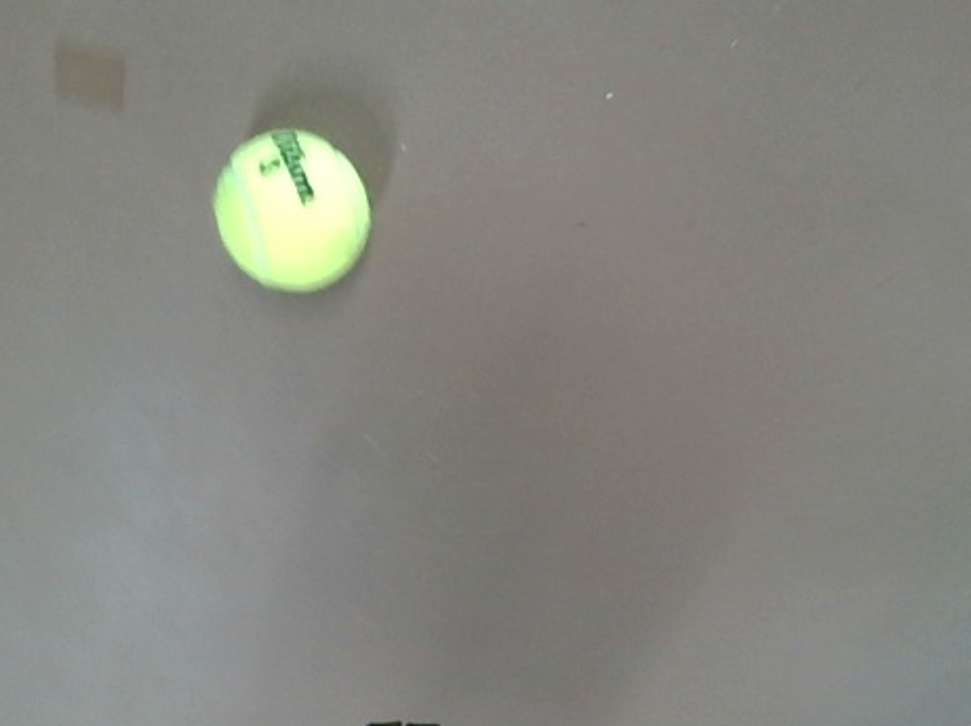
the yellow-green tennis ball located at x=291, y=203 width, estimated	6.7 centimetres
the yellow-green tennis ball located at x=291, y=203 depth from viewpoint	34.6 centimetres
